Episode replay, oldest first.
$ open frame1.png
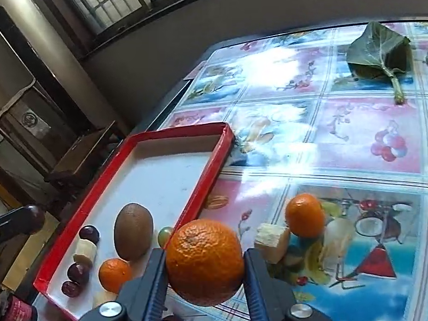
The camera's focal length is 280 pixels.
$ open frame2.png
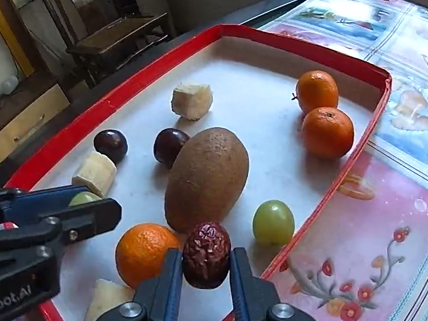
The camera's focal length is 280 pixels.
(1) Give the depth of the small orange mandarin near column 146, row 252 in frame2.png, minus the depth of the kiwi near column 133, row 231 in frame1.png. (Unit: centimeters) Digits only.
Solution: -15.4
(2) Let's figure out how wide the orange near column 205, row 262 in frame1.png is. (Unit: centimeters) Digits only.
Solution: 2.9
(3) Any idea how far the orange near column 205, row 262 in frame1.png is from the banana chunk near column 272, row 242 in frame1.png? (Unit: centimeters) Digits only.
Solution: 11.9
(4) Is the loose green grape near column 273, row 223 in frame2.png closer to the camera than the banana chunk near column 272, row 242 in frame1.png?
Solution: Yes.
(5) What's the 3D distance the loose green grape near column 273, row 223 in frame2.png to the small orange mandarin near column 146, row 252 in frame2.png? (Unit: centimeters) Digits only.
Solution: 6.4
